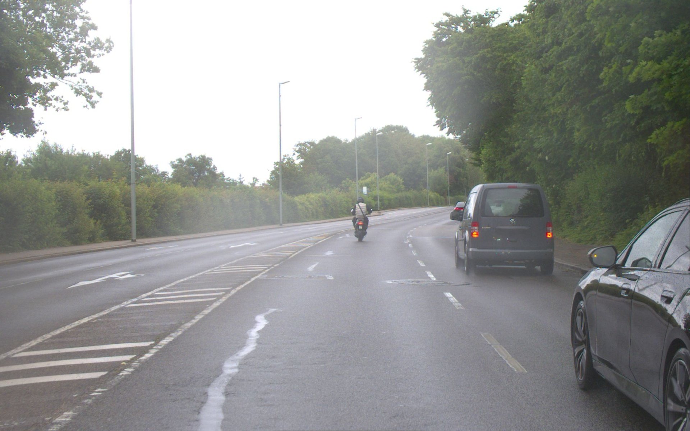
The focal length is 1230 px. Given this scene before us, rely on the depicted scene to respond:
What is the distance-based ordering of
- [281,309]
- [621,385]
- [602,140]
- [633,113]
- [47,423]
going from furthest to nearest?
[602,140] > [633,113] > [281,309] > [621,385] > [47,423]

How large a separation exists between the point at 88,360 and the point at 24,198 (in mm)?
30263

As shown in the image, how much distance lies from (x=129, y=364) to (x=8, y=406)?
2.03 metres

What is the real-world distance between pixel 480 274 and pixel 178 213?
4008 centimetres

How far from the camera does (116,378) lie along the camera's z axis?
9488mm

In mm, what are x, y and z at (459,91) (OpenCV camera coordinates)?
(5014, -5119, 52840)

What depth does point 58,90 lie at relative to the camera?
39201 mm

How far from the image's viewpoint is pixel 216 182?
71.1 meters

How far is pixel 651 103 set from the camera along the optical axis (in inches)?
924

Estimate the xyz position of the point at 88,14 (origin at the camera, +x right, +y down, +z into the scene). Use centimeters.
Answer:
(-775, -594, 3752)

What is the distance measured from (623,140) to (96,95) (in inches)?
636

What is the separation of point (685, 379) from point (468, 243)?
20374 mm

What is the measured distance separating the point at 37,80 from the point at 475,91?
22.4 m

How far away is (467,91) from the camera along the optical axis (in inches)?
2043

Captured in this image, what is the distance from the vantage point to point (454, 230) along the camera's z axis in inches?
932

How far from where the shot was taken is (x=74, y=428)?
757cm

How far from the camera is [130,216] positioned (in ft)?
174

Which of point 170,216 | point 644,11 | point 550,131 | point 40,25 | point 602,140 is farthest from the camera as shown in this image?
point 170,216

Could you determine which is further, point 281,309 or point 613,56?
point 613,56

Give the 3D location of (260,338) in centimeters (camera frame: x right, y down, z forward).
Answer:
(-81, 124, 1213)

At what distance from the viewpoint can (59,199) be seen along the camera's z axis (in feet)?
141

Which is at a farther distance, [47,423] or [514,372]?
[514,372]

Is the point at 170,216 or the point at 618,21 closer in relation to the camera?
the point at 618,21
